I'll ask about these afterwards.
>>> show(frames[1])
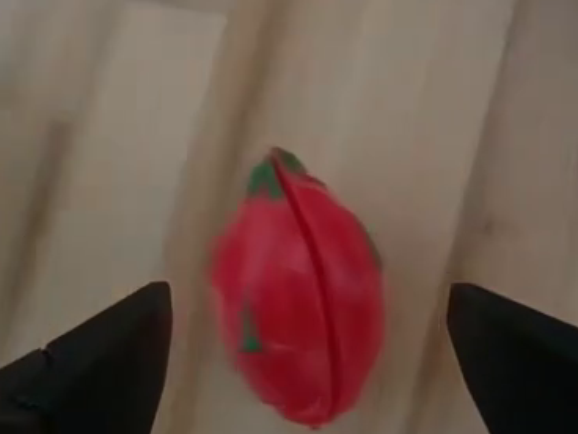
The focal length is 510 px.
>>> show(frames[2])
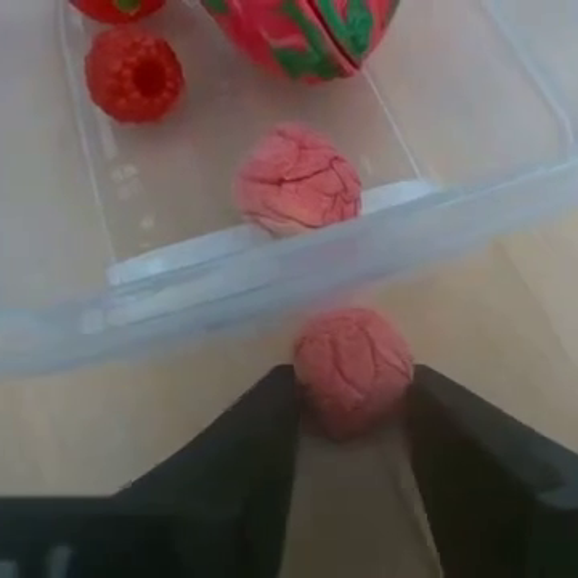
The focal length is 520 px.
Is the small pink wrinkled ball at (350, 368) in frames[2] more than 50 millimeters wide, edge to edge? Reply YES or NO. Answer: NO
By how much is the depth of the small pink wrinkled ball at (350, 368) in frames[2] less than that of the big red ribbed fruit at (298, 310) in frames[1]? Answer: 33 millimeters
